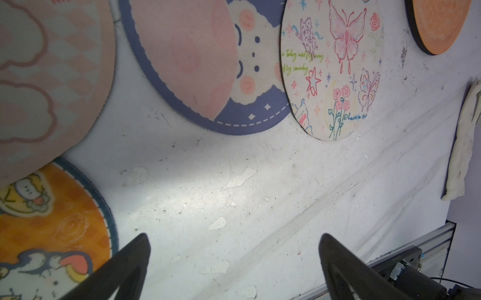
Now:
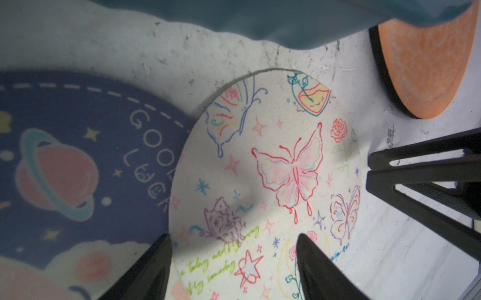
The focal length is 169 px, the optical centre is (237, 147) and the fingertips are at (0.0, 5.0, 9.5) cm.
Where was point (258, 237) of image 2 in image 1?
[321, 64]
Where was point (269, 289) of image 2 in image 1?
[319, 109]
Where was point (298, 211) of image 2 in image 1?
[343, 65]
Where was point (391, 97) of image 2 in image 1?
[409, 22]
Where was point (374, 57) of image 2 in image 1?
out of view
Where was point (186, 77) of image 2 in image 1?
out of view
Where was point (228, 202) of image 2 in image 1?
[312, 24]
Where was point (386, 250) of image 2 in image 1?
[387, 144]
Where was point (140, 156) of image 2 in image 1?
out of view
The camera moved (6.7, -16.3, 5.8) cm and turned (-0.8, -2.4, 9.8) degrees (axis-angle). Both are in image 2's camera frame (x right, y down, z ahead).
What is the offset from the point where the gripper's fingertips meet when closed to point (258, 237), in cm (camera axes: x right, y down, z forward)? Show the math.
Match in image 1: (321, 64)
Lens distortion: small
Without the rotation = (321, 64) rotated by (0.8, 2.4, -9.8) degrees = (315, 45)
Shift in y = 45 - 237 = -192 px
Pixels from centre = 45 - 147 = -102 px
Depth = (focal length * move down - pixels from centre * move ahead) / shift = (169 * (-16.3) - (-102) * 5.8) / (-192) = (-2754.7 - (-591.6)) / (-192) = -2163.1 / (-192) = 11.3 cm
Right of the camera ≈ 1.4 cm
Down from the camera ≈ 5.7 cm
From the fingertips = (right, down, depth) - fingertips = (1.4, 5.7, 11.3) - (0.0, 5.0, 9.5) = (1.4, 0.7, 1.8) cm
Would the fingertips close on that exact spot? maybe
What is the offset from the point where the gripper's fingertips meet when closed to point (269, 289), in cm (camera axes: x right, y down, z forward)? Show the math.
Match in image 1: (319, 109)
Lens distortion: small
Without the rotation = (319, 109) rotated by (0.8, 2.4, -9.8) degrees = (320, 91)
Shift in y = 91 - 289 = -198 px
Pixels from centre = 91 - 147 = -56 px
Depth = (focal length * move down - pixels from centre * move ahead) / shift = (169 * (-16.3) - (-56) * 5.8) / (-198) = (-2754.7 - (-324.8)) / (-198) = -2429.9 / (-198) = 12.3 cm
Right of the camera ≈ 2.3 cm
Down from the camera ≈ 9.7 cm
From the fingertips = (right, down, depth) - fingertips = (2.3, 9.7, 12.3) - (0.0, 5.0, 9.5) = (2.3, 4.7, 2.8) cm
Would the fingertips close on that exact spot? no
